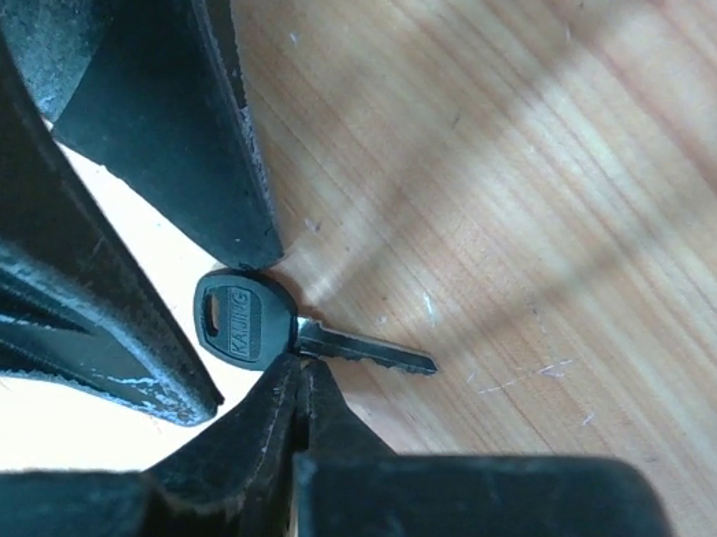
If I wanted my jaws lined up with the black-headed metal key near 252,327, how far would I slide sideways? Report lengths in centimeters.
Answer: 1.3 centimeters left
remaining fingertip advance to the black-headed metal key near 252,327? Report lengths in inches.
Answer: 0.3 inches
